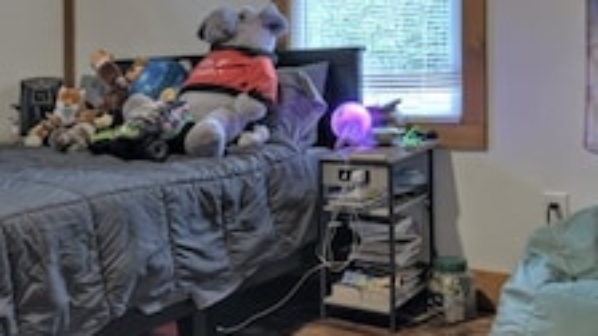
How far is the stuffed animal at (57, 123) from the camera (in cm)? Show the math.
Endpoints: (75, 87), (30, 147)
True span ≈ 32.3 cm
Span in the image = √((75 - 30)² + (147 - 87)²) = 75 px
Focal length ≈ 810 px
Distance = focal length × true span / span in the image = 810 × 32.3 / 75 = 348.8 cm
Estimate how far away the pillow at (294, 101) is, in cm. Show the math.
Endpoints: (311, 64), (298, 149)
True span ≈ 35.6 cm
Span in the image = √((311 - 298)² + (149 - 64)²) = 86 px
Distance = focal length × true span / span in the image = 810 × 35.6 / 86 = 335.3 cm
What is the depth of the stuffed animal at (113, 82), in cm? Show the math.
Endpoints: (115, 57), (91, 117)
True span ≈ 28.7 cm
Span in the image = √((115 - 91)² + (117 - 57)²) = 65 px
Distance = focal length × true span / span in the image = 810 × 28.7 / 65 = 357.6 cm
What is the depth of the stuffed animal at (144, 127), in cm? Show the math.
Endpoints: (91, 138), (182, 138)
True span ≈ 34.0 cm
Span in the image = 182 - 91 = 91 px
Distance = focal length × true span / span in the image = 810 × 34.0 / 91 = 302.6 cm
